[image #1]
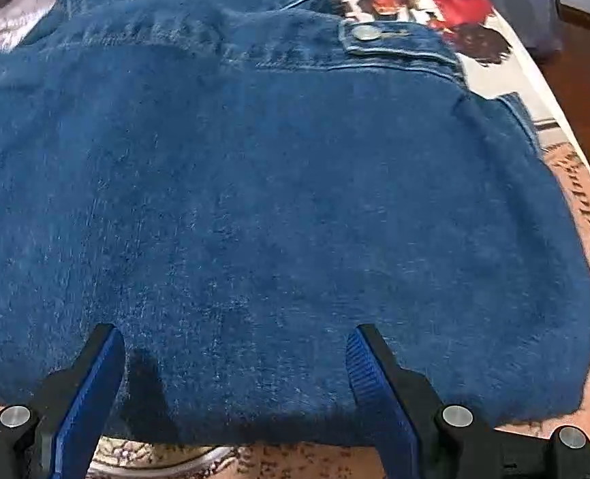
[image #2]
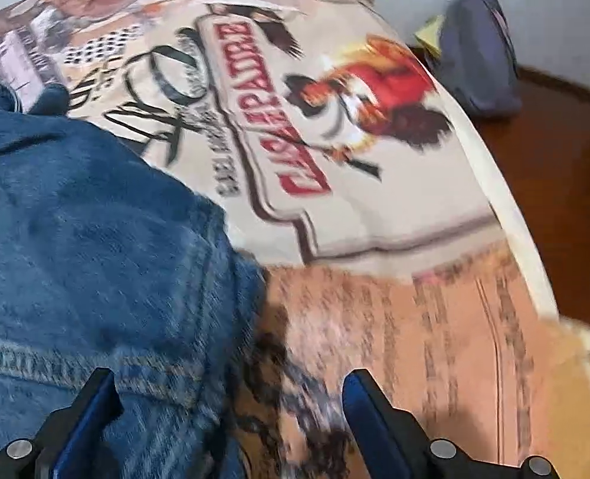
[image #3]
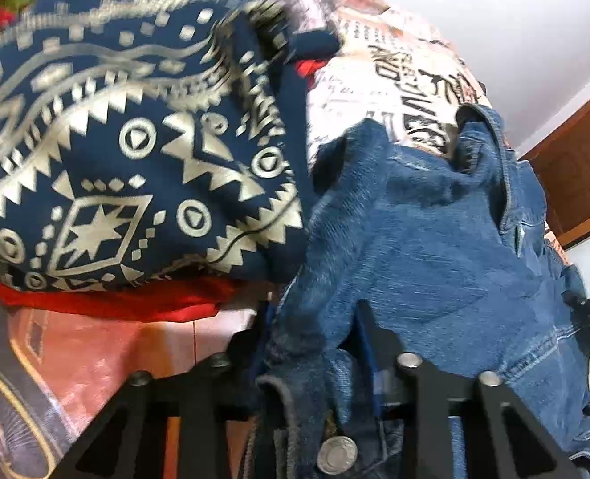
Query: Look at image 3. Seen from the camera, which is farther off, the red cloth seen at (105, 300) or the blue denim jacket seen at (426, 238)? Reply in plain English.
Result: Comparing how far the red cloth seen at (105, 300) and the blue denim jacket seen at (426, 238) are from the camera, the farther is the blue denim jacket.
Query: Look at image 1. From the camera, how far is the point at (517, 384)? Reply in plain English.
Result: The distance from the camera to the point at (517, 384) is 5.7 inches.
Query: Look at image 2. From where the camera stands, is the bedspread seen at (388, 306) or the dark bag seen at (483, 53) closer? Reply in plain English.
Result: Of the dark bag seen at (483, 53) and the bedspread seen at (388, 306), the one nearer the lens is the bedspread.
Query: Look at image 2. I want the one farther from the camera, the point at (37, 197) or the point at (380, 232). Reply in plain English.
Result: Checking the point at (37, 197) against the point at (380, 232), the farther from the camera turns out to be the point at (380, 232).
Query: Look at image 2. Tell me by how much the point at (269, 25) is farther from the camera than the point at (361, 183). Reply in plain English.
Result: The difference in camera distance, the point at (269, 25) minus the point at (361, 183), is 3.5 inches.
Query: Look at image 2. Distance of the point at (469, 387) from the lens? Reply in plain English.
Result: The point at (469, 387) lies at roughly 5.9 inches from the camera.
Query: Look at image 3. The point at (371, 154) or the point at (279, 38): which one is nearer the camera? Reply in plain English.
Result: Between the point at (279, 38) and the point at (371, 154), the nearer to the camera turns out to be the point at (279, 38).
